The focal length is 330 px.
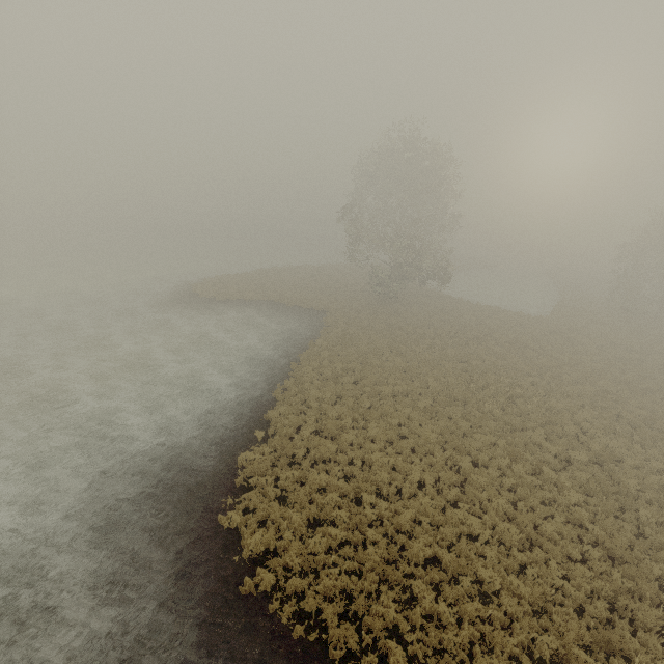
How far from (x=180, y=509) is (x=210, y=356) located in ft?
42.1

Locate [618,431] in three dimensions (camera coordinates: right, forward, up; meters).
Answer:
(15.42, 17.84, -5.33)

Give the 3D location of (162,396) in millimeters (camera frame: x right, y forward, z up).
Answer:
(-9420, 18438, -3601)

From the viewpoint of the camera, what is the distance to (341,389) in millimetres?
19516

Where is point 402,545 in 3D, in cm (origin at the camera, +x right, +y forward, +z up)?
(235, 1115, -716)

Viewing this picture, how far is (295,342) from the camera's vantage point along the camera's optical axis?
2641 centimetres

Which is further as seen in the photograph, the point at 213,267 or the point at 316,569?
the point at 213,267

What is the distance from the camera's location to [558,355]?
27016mm

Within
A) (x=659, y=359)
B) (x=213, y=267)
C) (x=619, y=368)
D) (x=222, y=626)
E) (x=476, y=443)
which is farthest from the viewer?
(x=213, y=267)

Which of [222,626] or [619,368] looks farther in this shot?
[619,368]

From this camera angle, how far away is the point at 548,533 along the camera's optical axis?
11750 millimetres

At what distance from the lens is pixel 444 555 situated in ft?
34.7

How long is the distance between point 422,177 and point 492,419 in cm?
2647

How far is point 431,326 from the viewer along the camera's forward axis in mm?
31688

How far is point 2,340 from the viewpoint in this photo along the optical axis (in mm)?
23266

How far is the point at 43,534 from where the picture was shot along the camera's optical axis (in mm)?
10766

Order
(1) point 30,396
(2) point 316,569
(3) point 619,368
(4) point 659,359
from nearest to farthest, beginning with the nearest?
(2) point 316,569 < (1) point 30,396 < (3) point 619,368 < (4) point 659,359

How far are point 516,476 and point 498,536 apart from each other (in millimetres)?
3677

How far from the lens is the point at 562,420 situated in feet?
58.5

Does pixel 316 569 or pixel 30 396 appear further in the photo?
pixel 30 396

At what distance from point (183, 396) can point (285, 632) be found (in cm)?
1287
